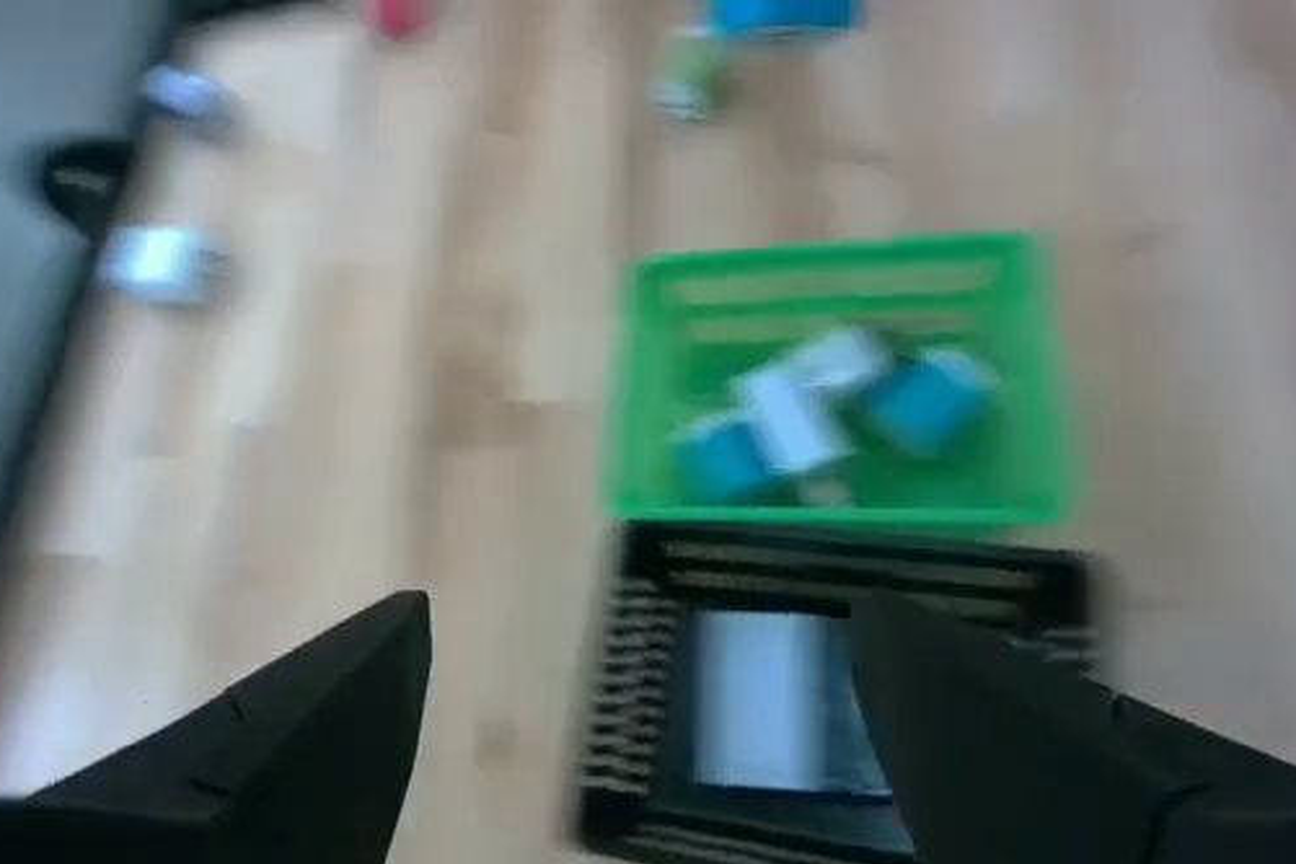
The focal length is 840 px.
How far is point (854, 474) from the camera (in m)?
0.34
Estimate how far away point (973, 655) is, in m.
0.08
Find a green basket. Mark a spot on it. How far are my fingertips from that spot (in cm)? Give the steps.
Where the fingertips would meet: pixel (646, 619), depth: about 11.0 cm
Green basket: pixel (937, 288), depth: about 32.7 cm
Ahead = object depth - fingertip depth = 32.7 - 11.0 = 21.7 cm
Right of the fingertips: about 13.4 cm
Down from the fingertips: about -9.1 cm
Distance = sqrt(ahead^2 + right^2 + down^2) = sqrt(21.7^2 + 13.4^2 + (-9.1)^2) = 27.1 cm
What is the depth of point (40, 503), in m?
0.45
